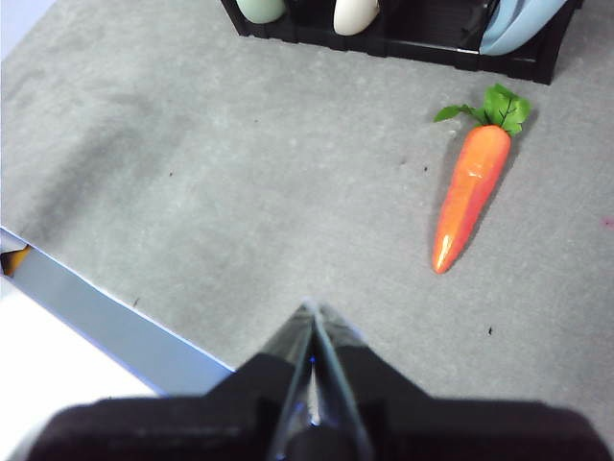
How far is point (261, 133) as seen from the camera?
20.16 inches

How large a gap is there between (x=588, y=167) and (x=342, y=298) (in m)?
0.246

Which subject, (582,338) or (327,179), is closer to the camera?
(582,338)

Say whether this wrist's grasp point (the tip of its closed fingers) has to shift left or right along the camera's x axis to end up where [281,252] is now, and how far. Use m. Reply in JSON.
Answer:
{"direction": "left", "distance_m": 0.033}

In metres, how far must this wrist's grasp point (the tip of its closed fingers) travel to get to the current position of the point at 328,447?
0.062

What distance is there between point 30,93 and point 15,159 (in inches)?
5.32

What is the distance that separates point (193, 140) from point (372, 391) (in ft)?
1.666

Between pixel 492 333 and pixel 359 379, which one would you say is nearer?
pixel 359 379

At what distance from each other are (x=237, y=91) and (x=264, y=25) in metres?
0.095

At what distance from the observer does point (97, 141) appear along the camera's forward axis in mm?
595

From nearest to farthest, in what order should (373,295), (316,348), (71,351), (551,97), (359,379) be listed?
(359,379), (316,348), (373,295), (551,97), (71,351)

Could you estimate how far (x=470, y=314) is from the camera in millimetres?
361

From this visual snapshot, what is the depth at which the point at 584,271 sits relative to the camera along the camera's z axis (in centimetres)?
34.9

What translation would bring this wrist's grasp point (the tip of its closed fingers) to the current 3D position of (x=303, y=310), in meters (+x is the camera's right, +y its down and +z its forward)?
(-0.003, -0.003, -0.010)

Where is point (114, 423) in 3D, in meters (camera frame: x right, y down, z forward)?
(-0.025, 0.024, 0.053)

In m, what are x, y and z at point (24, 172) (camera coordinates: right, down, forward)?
(-0.410, -0.080, 0.614)

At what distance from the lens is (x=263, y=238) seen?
45.0 cm

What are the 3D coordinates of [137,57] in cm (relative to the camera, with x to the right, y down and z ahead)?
(-26.5, -25.8, 65.2)

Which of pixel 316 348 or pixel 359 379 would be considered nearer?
pixel 359 379

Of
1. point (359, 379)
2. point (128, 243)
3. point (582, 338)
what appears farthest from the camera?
point (128, 243)

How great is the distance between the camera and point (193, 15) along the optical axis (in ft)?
2.147

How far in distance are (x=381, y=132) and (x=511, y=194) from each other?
0.483 feet

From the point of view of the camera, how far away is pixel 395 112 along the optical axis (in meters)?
0.468

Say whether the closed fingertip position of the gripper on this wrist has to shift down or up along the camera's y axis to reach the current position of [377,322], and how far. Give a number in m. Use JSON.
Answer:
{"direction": "down", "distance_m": 0.056}

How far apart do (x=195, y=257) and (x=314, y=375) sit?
0.366 metres

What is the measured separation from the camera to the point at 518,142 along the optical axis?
41.3 centimetres

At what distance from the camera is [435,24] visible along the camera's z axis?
49.5cm
